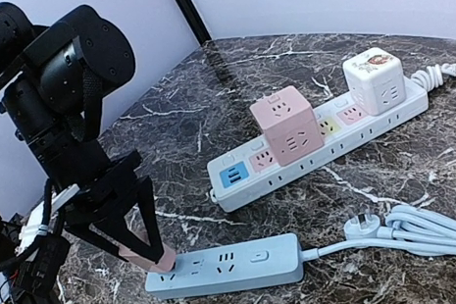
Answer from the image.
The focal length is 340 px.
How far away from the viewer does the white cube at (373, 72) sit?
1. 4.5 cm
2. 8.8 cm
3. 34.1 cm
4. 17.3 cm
3.
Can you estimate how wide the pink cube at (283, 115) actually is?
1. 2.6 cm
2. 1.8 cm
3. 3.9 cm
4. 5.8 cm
4.
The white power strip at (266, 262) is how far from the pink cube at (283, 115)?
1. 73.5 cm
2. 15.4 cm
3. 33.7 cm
2.
